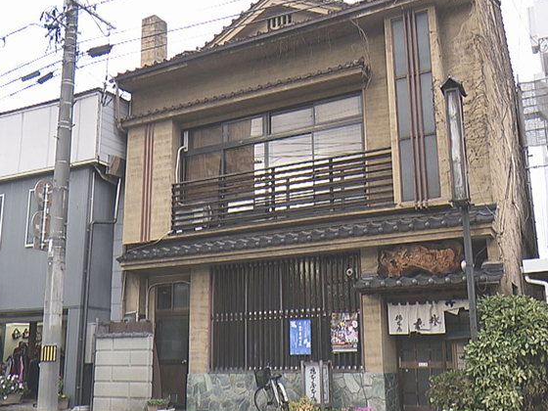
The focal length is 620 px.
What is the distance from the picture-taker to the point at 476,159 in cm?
1252

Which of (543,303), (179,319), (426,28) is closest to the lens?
(543,303)

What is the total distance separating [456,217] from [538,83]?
7793mm

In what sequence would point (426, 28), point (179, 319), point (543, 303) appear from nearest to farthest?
point (543, 303), point (426, 28), point (179, 319)

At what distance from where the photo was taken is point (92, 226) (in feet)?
53.7

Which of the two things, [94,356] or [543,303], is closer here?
[543,303]

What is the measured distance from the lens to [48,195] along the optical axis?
15.9m

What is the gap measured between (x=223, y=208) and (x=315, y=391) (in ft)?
17.0

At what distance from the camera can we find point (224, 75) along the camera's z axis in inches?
630

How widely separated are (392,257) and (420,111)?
10.3 feet

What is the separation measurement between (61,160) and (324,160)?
20.2 ft

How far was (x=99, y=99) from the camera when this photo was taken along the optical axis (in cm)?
1680

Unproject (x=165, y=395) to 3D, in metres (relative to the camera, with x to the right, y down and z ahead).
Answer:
(-2.74, 4.81, 15.57)

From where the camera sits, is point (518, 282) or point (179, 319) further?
point (179, 319)

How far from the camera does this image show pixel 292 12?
16004mm

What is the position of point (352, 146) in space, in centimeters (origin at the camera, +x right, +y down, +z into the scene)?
(182, -137, 1447)

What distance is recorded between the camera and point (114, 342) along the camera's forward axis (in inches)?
570

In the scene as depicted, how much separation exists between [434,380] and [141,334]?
6.57 m

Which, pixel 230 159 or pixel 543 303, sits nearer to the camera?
pixel 543 303

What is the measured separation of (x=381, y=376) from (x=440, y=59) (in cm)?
668

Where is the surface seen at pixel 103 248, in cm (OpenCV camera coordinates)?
(-463, 115, 1668)

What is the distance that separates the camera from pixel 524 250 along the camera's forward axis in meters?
15.6

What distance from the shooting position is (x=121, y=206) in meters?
17.1
